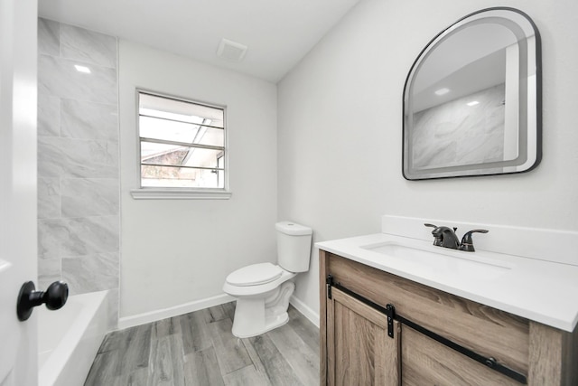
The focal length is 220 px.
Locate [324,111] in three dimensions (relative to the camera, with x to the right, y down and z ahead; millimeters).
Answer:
(294, -670, 1802)

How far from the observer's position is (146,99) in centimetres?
202

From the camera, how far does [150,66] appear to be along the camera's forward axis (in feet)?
6.34

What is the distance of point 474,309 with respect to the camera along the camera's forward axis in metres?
0.59

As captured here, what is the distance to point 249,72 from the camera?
2.32 meters

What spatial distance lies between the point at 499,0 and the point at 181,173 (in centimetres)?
236

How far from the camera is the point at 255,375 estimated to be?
1.34m

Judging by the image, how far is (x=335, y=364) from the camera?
1.03m

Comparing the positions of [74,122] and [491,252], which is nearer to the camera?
[491,252]

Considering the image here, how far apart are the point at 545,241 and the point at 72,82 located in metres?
2.92

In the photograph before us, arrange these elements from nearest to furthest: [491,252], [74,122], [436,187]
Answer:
[491,252], [436,187], [74,122]

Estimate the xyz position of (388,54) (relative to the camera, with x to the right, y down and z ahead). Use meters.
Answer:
(0.60, -0.84, 1.32)

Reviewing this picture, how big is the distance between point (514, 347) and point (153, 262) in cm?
226

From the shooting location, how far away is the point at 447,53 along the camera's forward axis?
1.05 m

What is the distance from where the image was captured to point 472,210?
3.20 ft

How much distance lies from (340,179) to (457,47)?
0.94 metres

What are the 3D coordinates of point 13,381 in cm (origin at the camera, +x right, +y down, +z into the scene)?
(-50, 34, 40)

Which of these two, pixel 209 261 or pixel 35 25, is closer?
pixel 35 25

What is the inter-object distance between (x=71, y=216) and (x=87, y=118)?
30.1 inches

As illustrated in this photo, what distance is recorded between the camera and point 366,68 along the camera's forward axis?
1.46 metres

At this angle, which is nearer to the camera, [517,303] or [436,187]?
[517,303]

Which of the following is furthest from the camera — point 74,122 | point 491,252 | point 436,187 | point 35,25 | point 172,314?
point 172,314

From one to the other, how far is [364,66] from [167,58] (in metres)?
1.74
